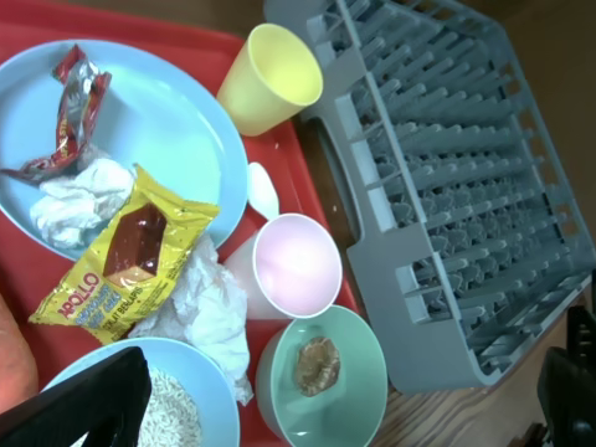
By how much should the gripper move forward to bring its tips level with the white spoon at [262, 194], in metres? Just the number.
0.278
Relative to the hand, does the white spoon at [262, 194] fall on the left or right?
left
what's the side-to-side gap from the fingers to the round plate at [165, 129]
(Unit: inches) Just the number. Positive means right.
-6.0
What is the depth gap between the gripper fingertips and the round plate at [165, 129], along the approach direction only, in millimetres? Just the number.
268
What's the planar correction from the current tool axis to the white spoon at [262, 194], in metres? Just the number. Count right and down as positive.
[-0.078, 0.067]
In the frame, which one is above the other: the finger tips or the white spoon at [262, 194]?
the white spoon at [262, 194]
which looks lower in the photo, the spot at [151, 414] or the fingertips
the spot at [151, 414]
